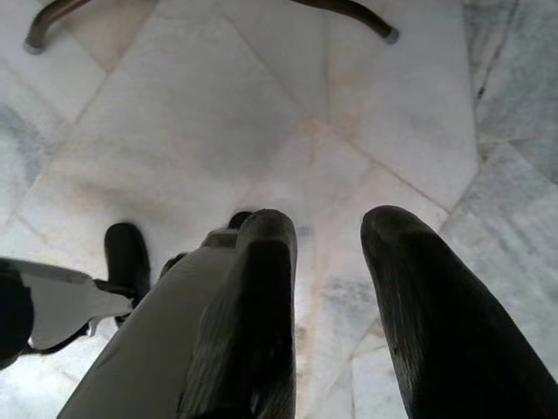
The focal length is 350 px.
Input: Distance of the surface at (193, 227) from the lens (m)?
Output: Roughly 0.625 meters from the viewpoint.
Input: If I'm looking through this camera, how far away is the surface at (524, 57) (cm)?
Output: Estimated at 62.2 centimeters.
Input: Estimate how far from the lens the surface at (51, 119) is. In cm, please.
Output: Roughly 61.8 centimeters.
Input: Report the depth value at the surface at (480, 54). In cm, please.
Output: 62.0 centimeters.
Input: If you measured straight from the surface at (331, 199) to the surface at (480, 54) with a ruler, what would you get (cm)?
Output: roughly 36.6 centimeters
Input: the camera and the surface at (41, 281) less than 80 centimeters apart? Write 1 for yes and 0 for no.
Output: 1
